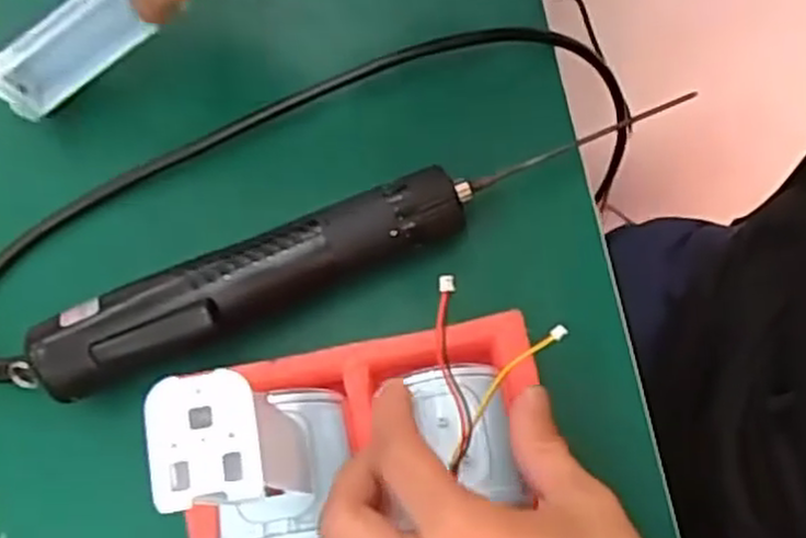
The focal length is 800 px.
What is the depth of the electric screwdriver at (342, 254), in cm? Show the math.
Edge pixels: (29, 373), (614, 127)
Actual size parallel to the image plane ≈ 29.5 cm
Size in the image = √((614 - 29)² + (373 - 127)²) = 635 px
Distance from the camera = focal length × actual size / size in the image = 800 × 29.5 / 635 = 37.2 cm
